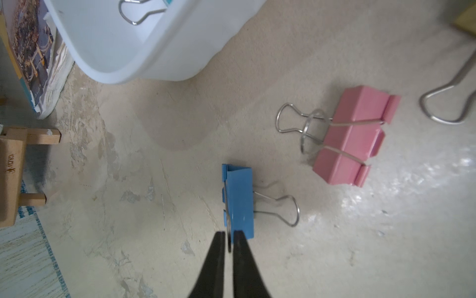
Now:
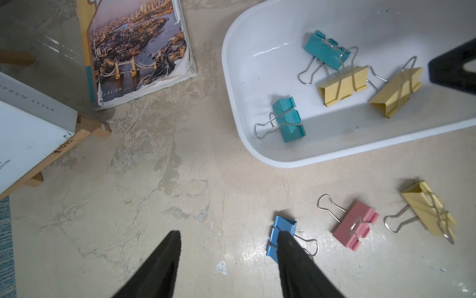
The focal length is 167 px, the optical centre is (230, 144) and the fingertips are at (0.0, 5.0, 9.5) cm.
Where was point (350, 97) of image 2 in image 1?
out of view
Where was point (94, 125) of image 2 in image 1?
[30, 133]
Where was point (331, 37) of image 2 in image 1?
out of view
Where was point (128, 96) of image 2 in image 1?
[49, 89]
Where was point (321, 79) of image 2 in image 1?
out of view
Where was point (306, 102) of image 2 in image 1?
out of view
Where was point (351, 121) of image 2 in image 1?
out of view
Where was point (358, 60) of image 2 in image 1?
out of view
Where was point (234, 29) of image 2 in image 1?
out of view
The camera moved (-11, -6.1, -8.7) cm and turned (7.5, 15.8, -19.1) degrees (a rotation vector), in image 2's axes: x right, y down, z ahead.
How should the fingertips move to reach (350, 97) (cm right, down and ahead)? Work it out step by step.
In image 1: out of view, so can't triangulate
Depth ≈ 20.5 cm
Right of the camera ≈ 14.9 cm
Down from the camera ≈ -5.4 cm
Offset = (right, down, depth) - fingertips = (14.9, -5.4, 20.5) - (0.0, 5.0, 9.5) = (14.9, -10.4, 11.0) cm
Between the fingers? no
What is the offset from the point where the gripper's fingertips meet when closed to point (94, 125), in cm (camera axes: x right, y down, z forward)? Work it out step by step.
In image 1: (30, 133)
Lens distortion: small
Corrected for the turn = (30, 133) rotated by (-7.5, -15.8, 19.1) degrees = (-107, 48)
Disparity in x = -107 - 94 = -201 px
Pixels from centre = -107 - 230 = -337 px
Depth = (focal length * move right - pixels from centre * move ahead) / disparity = (167 * (-11) - (-337) * (-8.7)) / (-201) = (-1837 - 2931.9) / (-201) = -4768.9 / (-201) = 23.7 cm
Right of the camera ≈ -19.3 cm
Down from the camera ≈ -2.5 cm
Offset = (right, down, depth) - fingertips = (-19.3, -2.5, 23.7) - (0.0, 5.0, 9.5) = (-19.3, -7.5, 14.2) cm
Between the fingers? no
